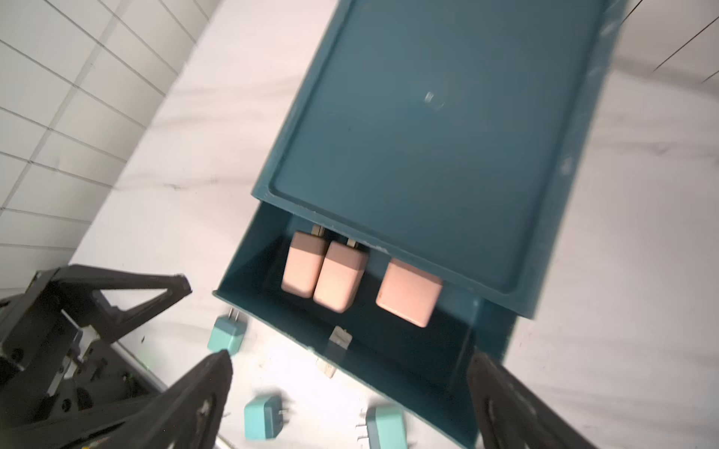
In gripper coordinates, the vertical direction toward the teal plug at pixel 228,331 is down.
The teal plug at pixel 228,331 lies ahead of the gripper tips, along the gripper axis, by 20.2 cm.
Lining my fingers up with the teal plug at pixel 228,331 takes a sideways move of 18.2 cm to the left.
